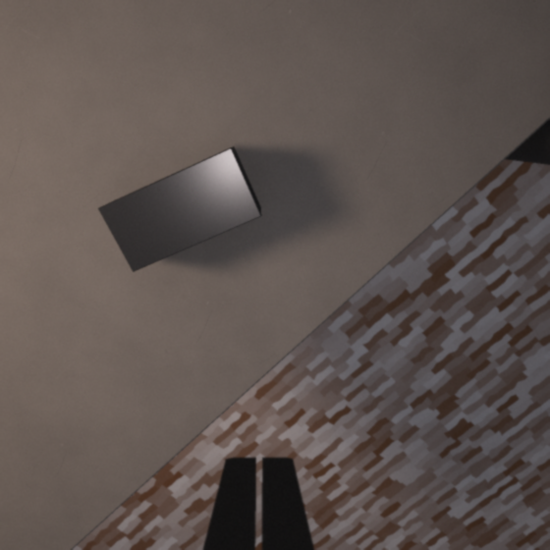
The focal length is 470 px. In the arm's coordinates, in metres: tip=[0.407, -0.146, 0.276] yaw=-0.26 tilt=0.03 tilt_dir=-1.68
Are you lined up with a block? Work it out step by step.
Block: pixel (182, 209)
Spot straight below the gripper: (259, 213)
Gap right in the image ~ -0.055 m
Gap up in the image ~ 0.009 m
Image right, in the arm's axes = (cos(yaw), sin(yaw)) = (cos(-0.26), sin(-0.26)) = (0.966, -0.257)
Image up, in the arm's axes = (-sin(yaw), cos(yaw)) = (0.257, 0.966)
Move = gap right * image right + gap up * image up = -0.055 * (0.966, -0.257) + 0.009 * (0.257, 0.966) = (-0.051, 0.023) m
Target = tip + move = (0.407, -0.146) + (-0.051, 0.023) = (0.356, -0.123) m
Distance to move = sqrt((-0.051)**2 + 0.023**2) = 0.056 m
Lined up (within 0.02 m)? 0.056 >= 0.02, so no
